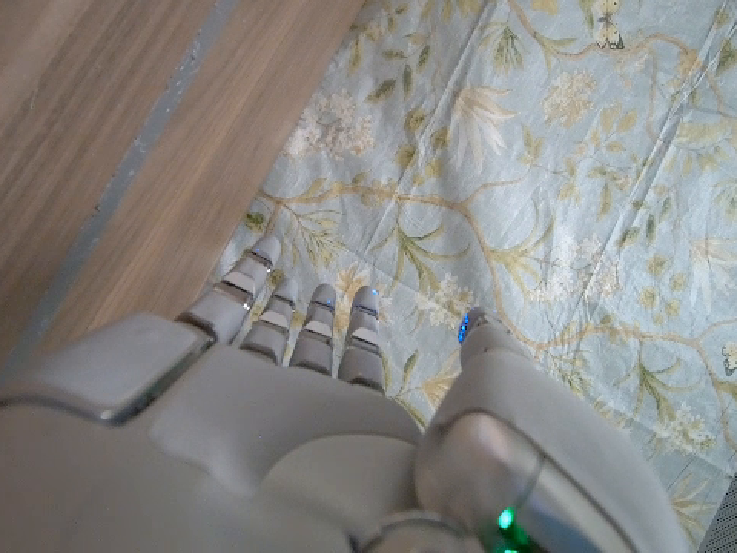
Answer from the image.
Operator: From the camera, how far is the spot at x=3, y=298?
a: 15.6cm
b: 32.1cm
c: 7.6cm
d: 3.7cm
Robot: a
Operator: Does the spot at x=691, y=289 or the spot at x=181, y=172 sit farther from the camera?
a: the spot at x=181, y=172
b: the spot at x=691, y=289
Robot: b
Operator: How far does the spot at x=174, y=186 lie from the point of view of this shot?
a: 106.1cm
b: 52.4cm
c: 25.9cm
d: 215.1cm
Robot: c
